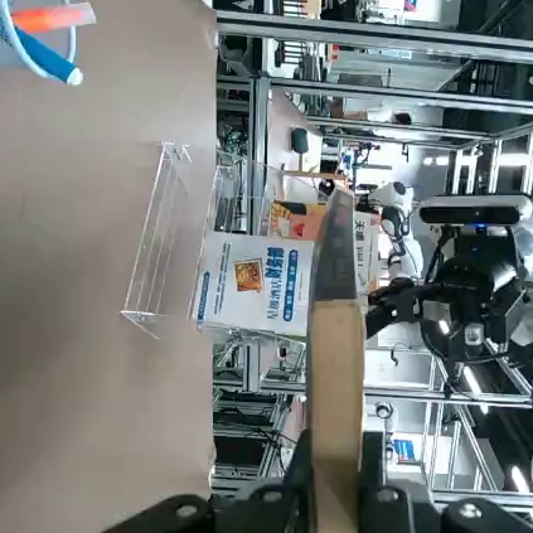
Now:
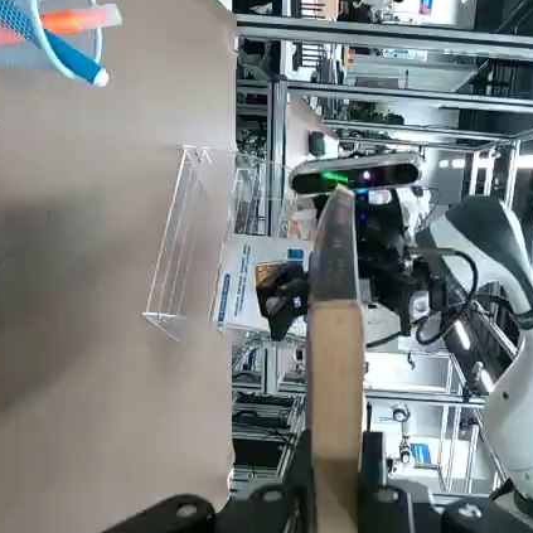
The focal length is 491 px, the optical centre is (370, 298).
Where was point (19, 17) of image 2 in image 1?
out of view
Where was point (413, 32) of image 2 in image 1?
[398, 31]
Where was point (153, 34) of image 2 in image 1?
[130, 30]
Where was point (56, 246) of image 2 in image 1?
[30, 244]
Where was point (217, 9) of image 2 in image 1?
[196, 5]
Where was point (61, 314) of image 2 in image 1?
[36, 313]
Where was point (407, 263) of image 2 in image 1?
moved
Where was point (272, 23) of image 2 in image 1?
[254, 20]
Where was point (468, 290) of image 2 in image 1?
moved
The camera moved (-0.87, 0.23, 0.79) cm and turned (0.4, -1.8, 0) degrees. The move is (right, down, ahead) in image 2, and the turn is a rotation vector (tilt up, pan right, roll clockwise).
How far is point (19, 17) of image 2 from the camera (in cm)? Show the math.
In image 1: out of view, so can't triangulate
Depth by eye ≈ 35.5 cm
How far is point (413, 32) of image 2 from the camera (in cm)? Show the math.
In image 1: (398, 31)
Lens distortion: small
With the camera's turn undone = (398, 31) rotated by (-0.4, 1.8, 0) degrees = (413, 35)
Shift in y = 35 - 32 = 3 px, too small to triangulate
Depth by eye ≈ 103.4 cm
